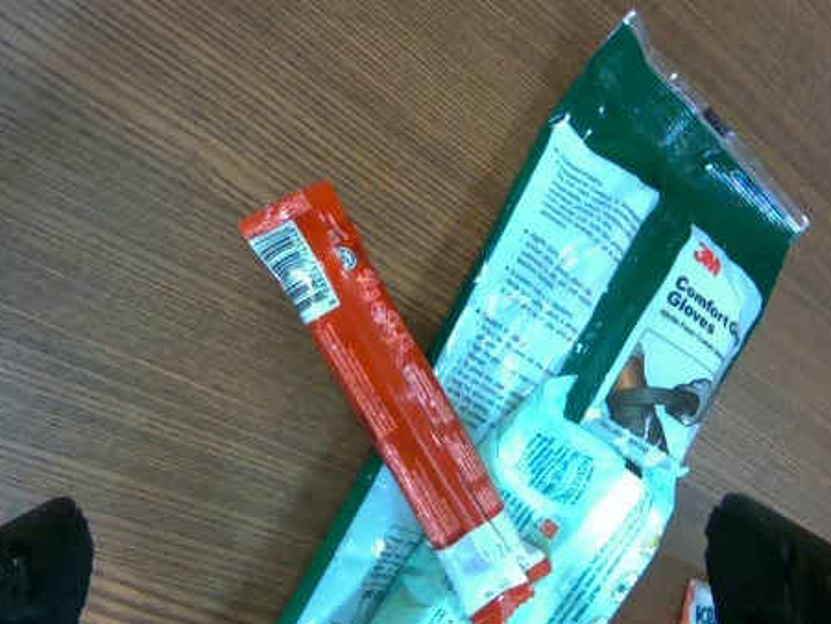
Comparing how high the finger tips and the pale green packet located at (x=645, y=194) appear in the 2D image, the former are lower.
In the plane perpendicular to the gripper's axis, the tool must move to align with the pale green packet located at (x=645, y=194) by 9.5 cm right and 1.3 cm up.
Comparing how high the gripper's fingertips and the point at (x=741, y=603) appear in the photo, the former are higher.
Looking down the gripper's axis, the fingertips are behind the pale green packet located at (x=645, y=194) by 16.0 cm.
